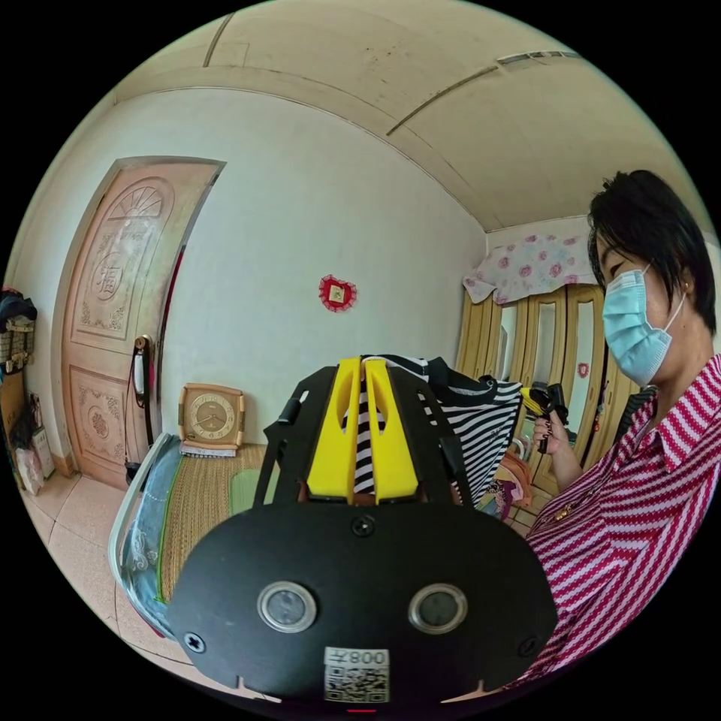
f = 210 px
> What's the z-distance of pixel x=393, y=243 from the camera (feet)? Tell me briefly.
Looks like 6.4 ft.
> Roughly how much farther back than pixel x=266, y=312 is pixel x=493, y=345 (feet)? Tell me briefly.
Something like 2.5 ft.
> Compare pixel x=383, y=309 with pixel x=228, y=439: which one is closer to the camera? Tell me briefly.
Pixel x=228, y=439 sits closer.
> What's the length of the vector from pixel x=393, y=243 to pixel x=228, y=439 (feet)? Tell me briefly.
Looks like 7.6 ft.
